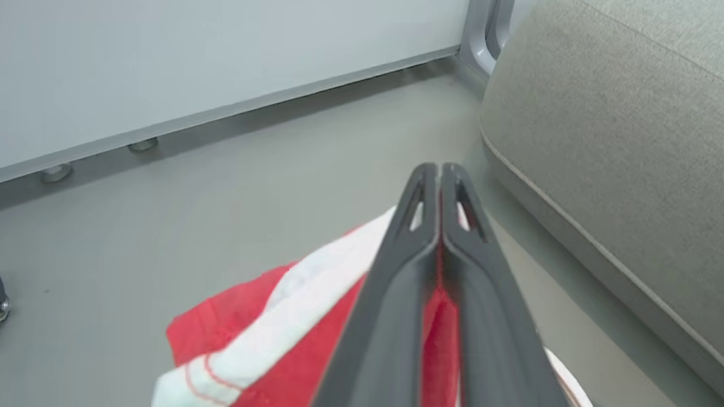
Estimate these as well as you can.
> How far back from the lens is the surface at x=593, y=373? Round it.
0.47 m
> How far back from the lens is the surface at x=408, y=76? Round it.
0.81 m
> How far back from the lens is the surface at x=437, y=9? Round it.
0.67 m
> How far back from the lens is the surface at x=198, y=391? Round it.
0.12 m
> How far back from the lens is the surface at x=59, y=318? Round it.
0.51 m
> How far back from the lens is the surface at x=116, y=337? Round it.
0.50 m
